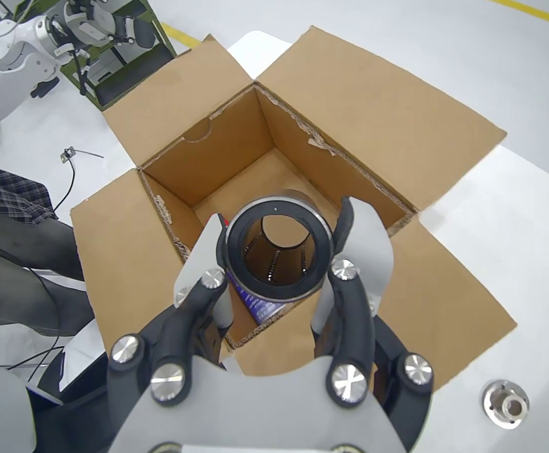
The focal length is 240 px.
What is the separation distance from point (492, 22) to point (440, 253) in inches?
82.81

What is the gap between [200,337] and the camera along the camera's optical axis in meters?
0.075

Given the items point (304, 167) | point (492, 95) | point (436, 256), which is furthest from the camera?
point (492, 95)

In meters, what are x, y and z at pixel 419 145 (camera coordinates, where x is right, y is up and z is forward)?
(0.159, 0.089, 0.257)

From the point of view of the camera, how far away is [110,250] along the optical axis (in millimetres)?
300

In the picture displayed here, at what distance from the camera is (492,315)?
7.93 inches

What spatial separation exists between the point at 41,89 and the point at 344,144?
3.020 m

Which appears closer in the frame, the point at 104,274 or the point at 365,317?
the point at 365,317

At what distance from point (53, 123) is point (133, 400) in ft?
8.732

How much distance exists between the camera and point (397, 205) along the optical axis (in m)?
0.257

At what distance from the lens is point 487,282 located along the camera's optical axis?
0.345 m

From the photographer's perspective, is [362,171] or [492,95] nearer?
[362,171]

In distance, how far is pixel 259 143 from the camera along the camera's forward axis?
1.519 ft

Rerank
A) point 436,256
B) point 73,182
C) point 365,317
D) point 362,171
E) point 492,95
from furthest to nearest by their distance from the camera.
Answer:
point 73,182, point 492,95, point 362,171, point 436,256, point 365,317

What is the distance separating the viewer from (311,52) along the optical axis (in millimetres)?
345

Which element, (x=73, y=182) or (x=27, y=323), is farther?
(x=73, y=182)

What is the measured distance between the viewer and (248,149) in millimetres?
459

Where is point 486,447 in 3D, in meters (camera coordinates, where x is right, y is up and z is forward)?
(0.276, -0.289, 0.282)

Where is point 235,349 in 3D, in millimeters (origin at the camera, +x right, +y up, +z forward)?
(-42, -126, 243)

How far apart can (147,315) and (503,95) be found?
176.5cm

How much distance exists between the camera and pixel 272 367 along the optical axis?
230mm

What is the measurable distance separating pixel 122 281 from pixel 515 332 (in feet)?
1.750
